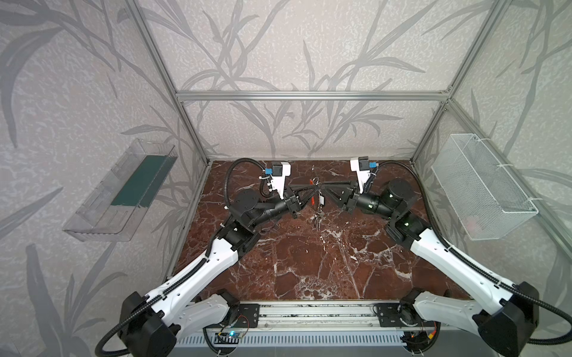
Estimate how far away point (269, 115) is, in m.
1.08
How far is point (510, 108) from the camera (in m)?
0.72
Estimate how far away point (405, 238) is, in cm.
53.3
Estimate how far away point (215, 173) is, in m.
1.18
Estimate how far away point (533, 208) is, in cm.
60.8
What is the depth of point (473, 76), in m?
0.87
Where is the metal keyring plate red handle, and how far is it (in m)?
(316, 183), 0.612 m
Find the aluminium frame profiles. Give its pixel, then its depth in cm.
(517, 180), 66.2 cm
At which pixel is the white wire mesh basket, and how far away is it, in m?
(489, 203), 0.641 m
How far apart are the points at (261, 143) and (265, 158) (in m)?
0.12
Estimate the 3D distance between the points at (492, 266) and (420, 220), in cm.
49.7
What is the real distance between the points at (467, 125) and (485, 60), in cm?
23.8
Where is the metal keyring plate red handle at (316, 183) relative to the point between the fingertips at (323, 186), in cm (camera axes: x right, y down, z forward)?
-2.0, -0.8, -1.2
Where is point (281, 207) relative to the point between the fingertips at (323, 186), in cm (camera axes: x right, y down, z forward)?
-11.5, 5.4, -5.3
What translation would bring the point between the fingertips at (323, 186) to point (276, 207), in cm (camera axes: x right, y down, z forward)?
-12.8, 5.4, -5.7
